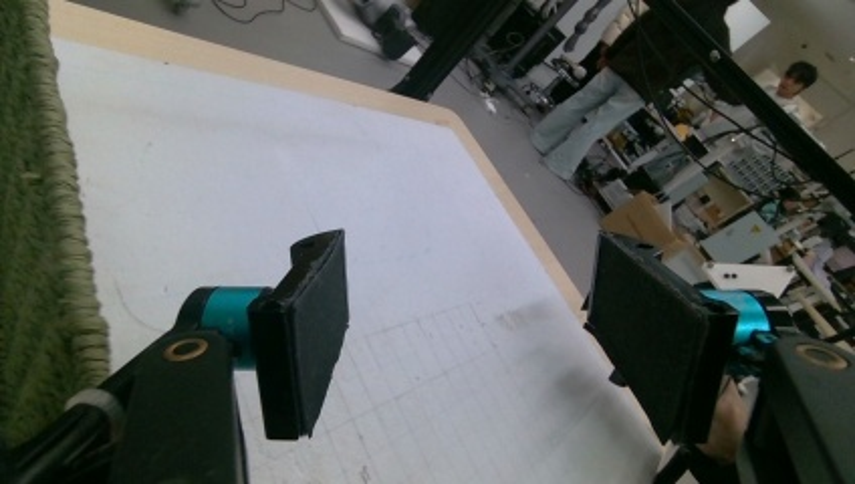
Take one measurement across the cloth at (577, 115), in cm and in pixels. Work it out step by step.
Physical span ~ 32.6 cm
Endpoints: (565, 103), (598, 136)
Span in pixels = sqrt((598 - 565)**2 + (136 - 103)**2) = 47 px
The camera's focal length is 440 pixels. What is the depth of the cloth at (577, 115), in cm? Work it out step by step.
Distance = focal length * physical span / span in pixels = 440 * 32.6 / 47 = 305.2 cm
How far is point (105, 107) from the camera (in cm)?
28.7
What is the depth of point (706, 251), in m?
4.708
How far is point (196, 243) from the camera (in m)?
0.273
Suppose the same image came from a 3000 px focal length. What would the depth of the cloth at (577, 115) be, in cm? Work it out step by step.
Distance = focal length * physical span / span in pixels = 3000 * 32.6 / 47 = 2080.9 cm
